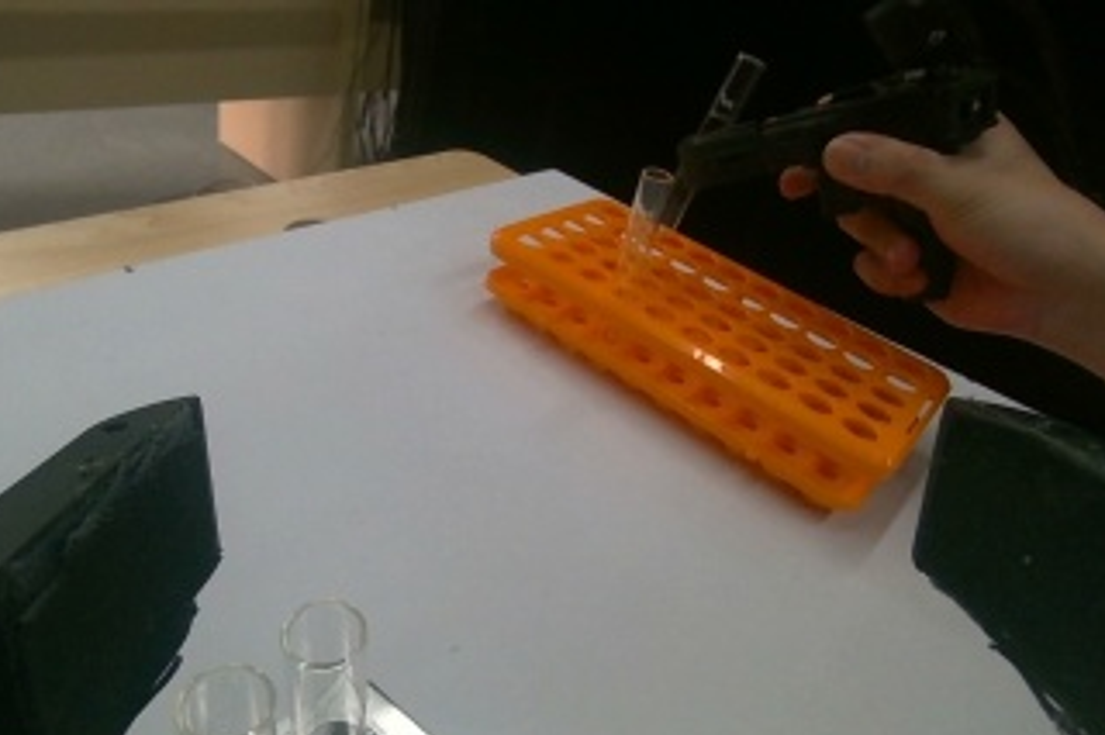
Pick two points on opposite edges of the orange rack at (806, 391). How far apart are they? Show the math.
Physical size ≈ 24.0 cm
Edges: (495, 233), (907, 451)
Size in pixels = √((907 - 495)² + (451 - 233)²) = 466 px
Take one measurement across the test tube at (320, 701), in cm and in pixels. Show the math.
Physical size ≈ 1.3 cm
Edges: (294, 703), (367, 700)
Size in pixels = √((367 - 294)² + (703 - 700)²) = 73 px
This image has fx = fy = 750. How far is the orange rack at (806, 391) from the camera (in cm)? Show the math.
Distance from the camera = focal length · physical size / size in pixels = 750 · 24.0 / 466 = 38.6 cm
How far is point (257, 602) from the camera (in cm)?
26.5
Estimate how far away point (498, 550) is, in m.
0.31
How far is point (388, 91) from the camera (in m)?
1.69
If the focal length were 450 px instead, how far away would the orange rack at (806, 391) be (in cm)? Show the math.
Distance from the camera = focal length · physical size / size in pixels = 450 · 24.0 / 466 = 23.2 cm
